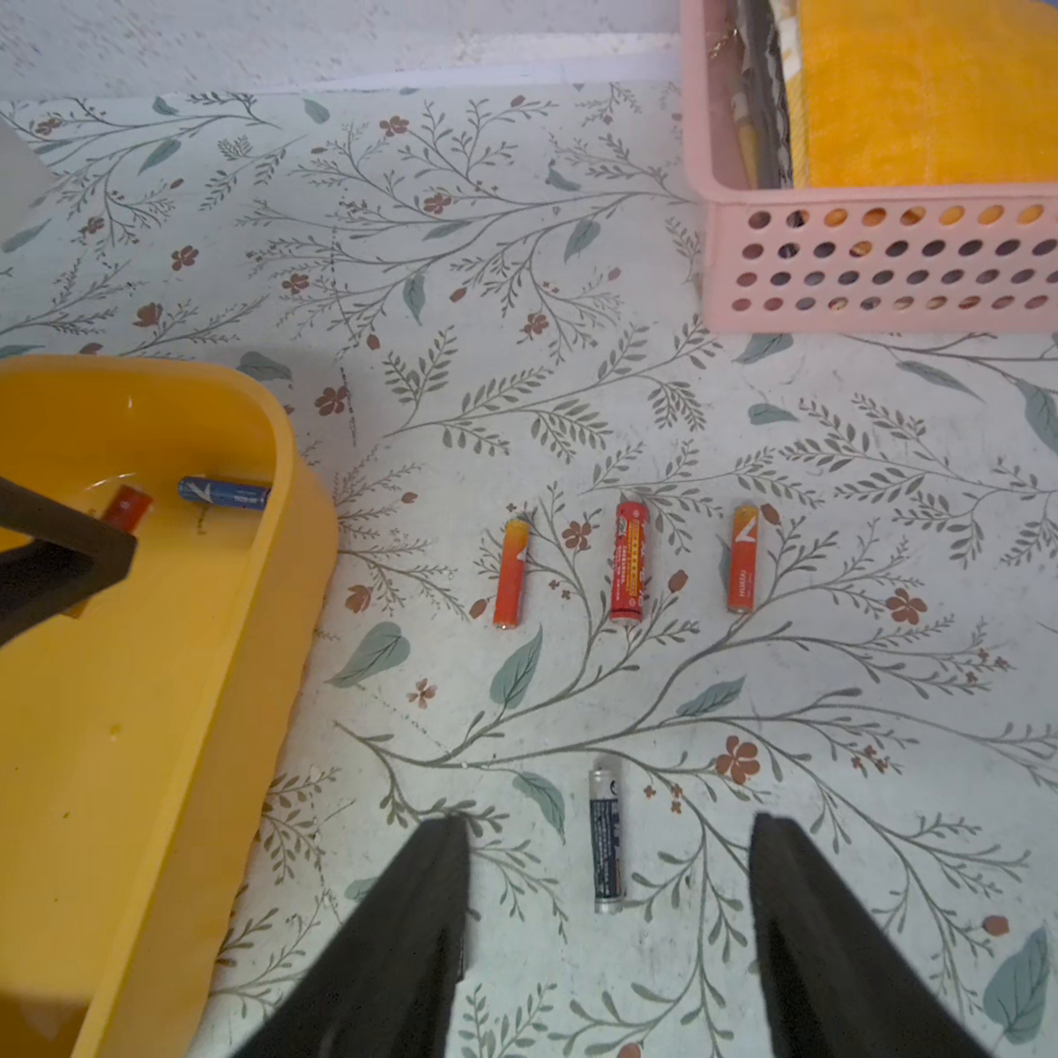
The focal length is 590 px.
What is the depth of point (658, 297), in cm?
31.3
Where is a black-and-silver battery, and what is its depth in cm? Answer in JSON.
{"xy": [605, 784], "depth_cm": 21.5}
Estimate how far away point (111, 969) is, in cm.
15.3
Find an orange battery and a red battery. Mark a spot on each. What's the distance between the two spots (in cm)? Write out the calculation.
Orange battery: at (510, 578), depth: about 24.7 cm
Red battery: at (634, 516), depth: about 25.1 cm
Offset in the image plane: about 5.7 cm
Depth offset = 25.1 - 24.7 = 0.4 cm
Distance = sqrt(offset in the image plane^2 + depth offset^2) = sqrt(5.7^2 + 0.4^2) = 5.7 cm
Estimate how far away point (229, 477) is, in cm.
27.8
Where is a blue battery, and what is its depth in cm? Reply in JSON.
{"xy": [198, 490], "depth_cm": 26.6}
